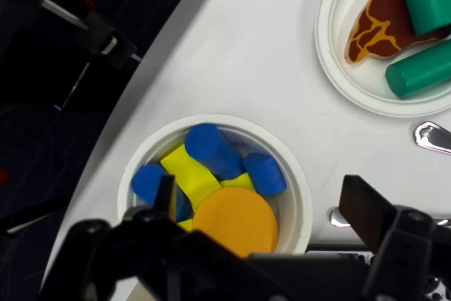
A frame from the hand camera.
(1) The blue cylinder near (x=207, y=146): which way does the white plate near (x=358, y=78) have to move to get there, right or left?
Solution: left
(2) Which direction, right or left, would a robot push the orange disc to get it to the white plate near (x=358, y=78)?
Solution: right
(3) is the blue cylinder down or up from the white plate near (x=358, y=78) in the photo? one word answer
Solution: down
